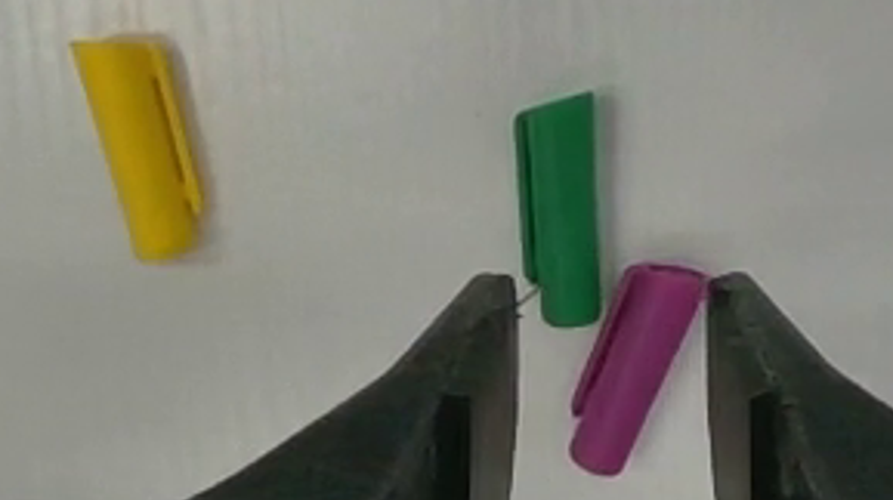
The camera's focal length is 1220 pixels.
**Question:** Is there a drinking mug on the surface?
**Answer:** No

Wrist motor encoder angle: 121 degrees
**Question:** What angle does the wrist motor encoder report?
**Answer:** The wrist motor encoder reports 121 degrees.

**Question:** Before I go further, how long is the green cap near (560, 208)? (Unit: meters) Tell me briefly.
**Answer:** Approximately 0.041 meters.

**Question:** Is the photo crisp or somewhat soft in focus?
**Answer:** The photo is somewhat soft and slightly blurry.

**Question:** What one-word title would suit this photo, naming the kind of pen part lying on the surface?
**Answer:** Caps

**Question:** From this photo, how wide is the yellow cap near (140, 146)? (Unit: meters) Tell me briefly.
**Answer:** roughly 0.015 meters

